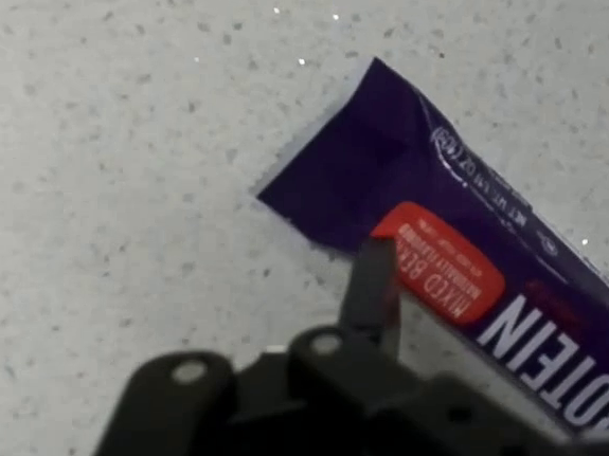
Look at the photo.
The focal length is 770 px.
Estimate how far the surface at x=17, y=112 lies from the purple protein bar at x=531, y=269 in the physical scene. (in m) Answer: roughly 0.142 meters
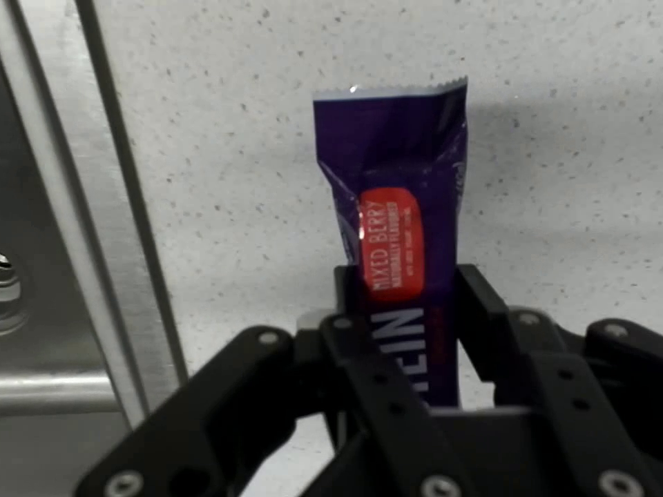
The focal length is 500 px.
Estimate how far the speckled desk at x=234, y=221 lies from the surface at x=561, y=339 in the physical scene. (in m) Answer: roughly 0.182 meters
